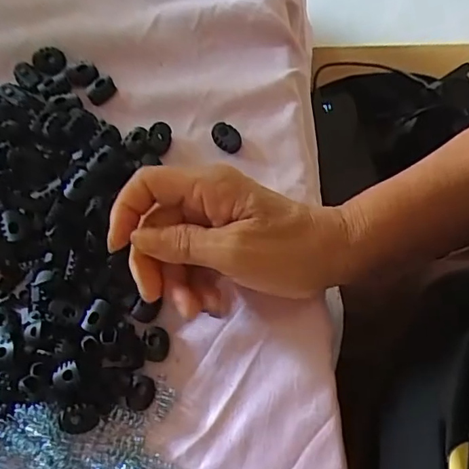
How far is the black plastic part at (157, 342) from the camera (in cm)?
32.2
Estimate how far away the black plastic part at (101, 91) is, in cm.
36.7
